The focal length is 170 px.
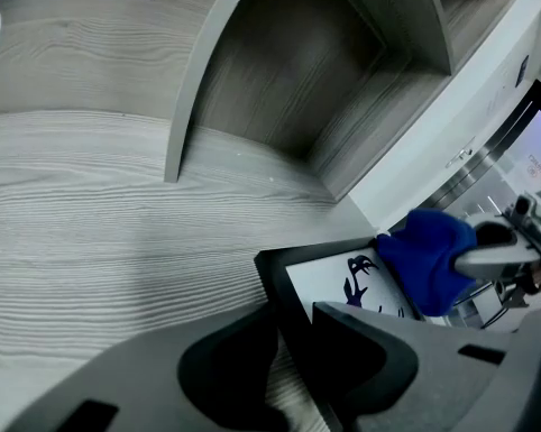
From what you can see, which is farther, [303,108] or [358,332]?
[303,108]

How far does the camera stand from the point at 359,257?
0.180 metres

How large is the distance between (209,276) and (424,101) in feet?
1.067

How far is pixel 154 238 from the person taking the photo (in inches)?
4.06

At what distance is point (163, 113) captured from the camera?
19.4 cm

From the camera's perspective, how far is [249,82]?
20.6 cm

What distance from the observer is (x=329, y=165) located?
301 millimetres

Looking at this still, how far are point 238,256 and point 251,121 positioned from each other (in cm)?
22.3

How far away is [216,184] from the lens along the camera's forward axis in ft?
0.542

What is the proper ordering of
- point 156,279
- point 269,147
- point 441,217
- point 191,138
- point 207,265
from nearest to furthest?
point 156,279 < point 207,265 < point 441,217 < point 191,138 < point 269,147

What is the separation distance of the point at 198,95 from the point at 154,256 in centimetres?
21.1

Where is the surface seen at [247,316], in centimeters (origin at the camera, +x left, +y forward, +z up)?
(1.3, 7.7, -5.0)

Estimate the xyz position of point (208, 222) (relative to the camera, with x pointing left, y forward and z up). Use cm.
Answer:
(4.9, 13.2, -0.5)

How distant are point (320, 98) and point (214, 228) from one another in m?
0.279

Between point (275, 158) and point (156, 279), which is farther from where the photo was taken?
point (275, 158)

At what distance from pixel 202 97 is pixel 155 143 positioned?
95 millimetres

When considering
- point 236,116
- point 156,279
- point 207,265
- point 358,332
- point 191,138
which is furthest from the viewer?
point 236,116

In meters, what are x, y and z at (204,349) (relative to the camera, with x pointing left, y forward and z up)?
(0.025, 0.049, -0.046)

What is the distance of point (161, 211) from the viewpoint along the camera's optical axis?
0.118 m

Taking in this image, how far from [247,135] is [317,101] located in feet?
0.441

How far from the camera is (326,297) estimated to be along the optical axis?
0.126m

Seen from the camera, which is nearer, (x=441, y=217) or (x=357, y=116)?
(x=441, y=217)

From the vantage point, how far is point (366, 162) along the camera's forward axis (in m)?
0.239
